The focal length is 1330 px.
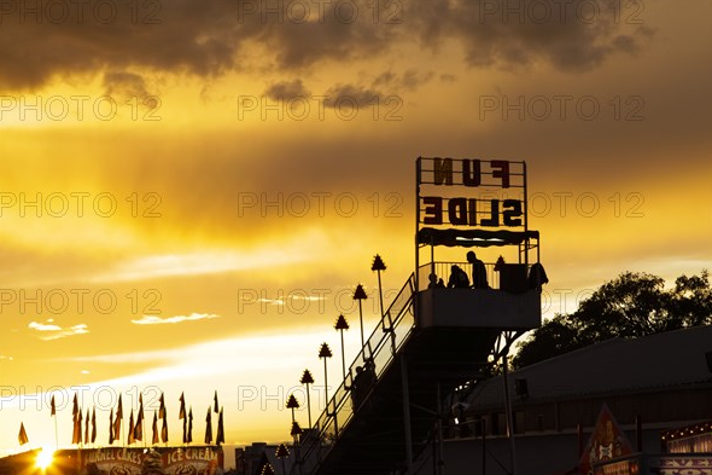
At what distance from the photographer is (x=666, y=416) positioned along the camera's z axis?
207 ft

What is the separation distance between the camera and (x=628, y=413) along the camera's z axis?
65496 millimetres

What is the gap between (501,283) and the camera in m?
56.1

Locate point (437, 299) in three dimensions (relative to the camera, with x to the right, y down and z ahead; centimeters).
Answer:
(334, 252, 5434)

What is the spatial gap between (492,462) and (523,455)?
6.68 m

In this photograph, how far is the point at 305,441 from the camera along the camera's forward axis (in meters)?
67.9

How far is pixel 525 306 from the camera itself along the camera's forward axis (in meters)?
55.9

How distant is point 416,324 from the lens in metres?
55.3

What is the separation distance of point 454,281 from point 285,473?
26372 mm

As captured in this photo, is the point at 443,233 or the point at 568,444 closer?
the point at 443,233

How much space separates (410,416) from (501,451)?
18.7 m

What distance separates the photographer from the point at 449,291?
54655 millimetres

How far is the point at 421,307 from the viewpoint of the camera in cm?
5512

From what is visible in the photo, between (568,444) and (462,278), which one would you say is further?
(568,444)

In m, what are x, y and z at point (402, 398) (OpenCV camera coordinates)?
(2.04, 7.03, 58.12)

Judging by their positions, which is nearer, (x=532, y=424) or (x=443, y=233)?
(x=443, y=233)

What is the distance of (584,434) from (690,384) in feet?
20.2

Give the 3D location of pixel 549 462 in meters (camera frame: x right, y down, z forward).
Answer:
(10.26, 11.89, 70.31)

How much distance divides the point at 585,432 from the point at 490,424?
14415mm

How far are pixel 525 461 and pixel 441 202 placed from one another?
20.5m

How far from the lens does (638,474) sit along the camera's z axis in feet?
109
